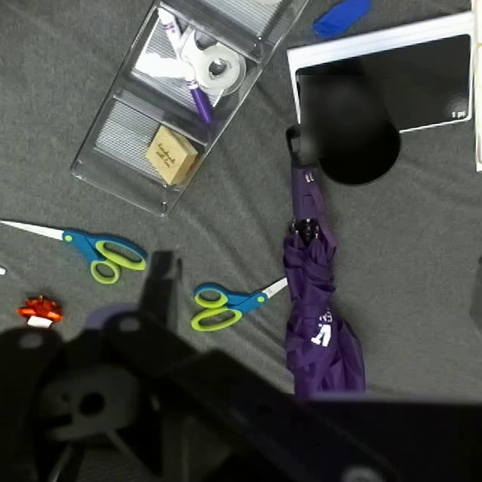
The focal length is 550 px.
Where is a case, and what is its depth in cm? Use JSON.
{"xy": [107, 170], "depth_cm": 70.6}
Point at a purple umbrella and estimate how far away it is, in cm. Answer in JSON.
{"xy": [309, 295], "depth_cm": 76.2}
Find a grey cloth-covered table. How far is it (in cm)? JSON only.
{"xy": [12, 106], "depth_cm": 65.6}
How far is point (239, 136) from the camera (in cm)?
67.5
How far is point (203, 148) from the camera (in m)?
0.678
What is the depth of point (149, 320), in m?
0.118
